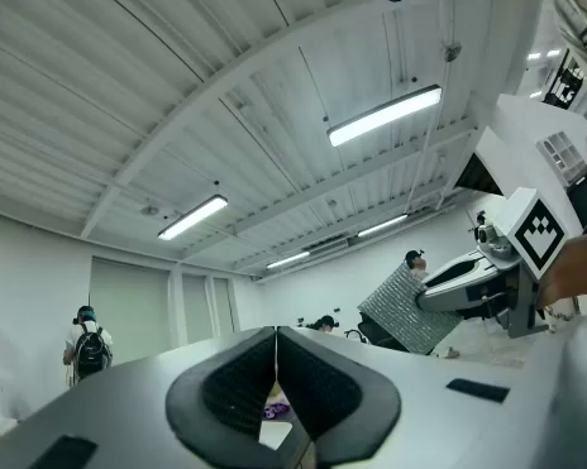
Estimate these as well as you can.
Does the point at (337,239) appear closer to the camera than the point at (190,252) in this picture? nope
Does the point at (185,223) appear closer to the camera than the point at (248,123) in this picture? nope
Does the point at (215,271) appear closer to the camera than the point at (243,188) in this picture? nope
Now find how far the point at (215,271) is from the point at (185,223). 8.9 feet
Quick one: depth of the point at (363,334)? 7.3 feet
